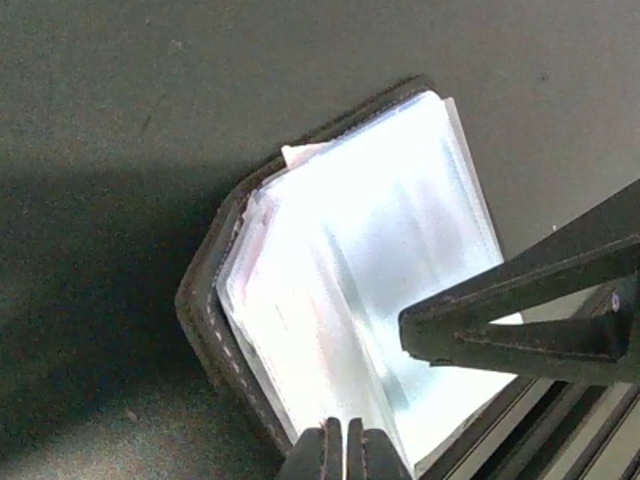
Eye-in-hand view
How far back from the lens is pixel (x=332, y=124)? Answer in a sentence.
The depth of pixel (x=332, y=124) is 179 mm.
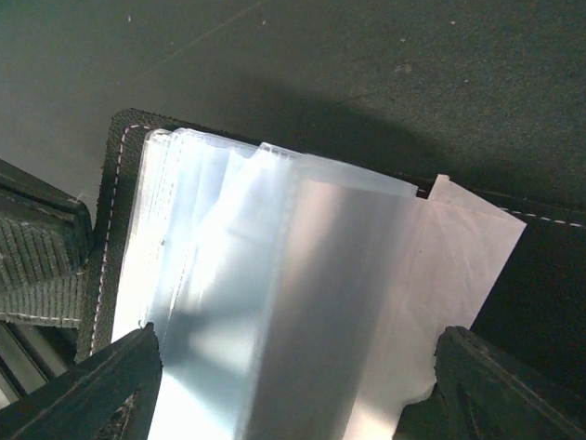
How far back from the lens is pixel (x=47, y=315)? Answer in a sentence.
The depth of pixel (x=47, y=315) is 101 mm.
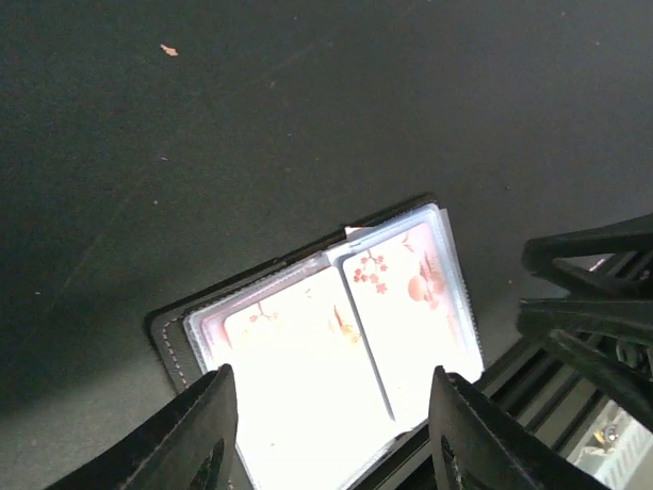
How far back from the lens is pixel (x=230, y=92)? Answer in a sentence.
The depth of pixel (x=230, y=92) is 166 mm.
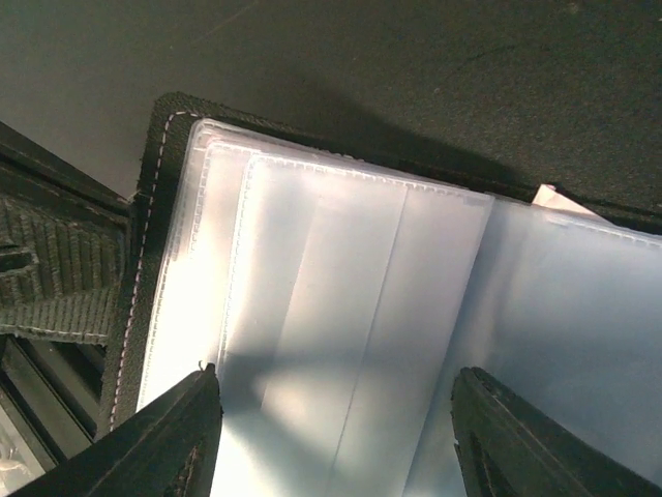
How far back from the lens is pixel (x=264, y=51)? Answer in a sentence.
The depth of pixel (x=264, y=51) is 134 mm.
